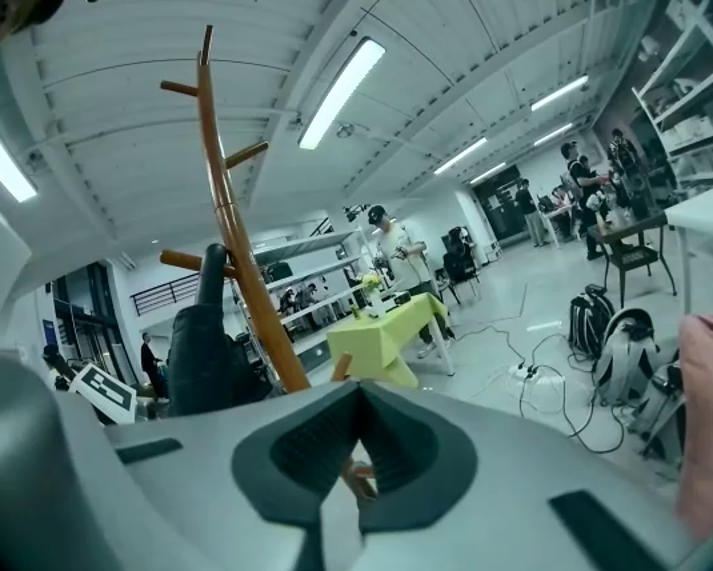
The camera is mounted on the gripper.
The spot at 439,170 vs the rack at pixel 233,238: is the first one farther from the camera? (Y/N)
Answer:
Y
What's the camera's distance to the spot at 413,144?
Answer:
Approx. 2.73 metres
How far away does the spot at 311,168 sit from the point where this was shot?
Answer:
Approx. 2.61 metres
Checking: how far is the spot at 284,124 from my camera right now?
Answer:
Approx. 1.46 metres
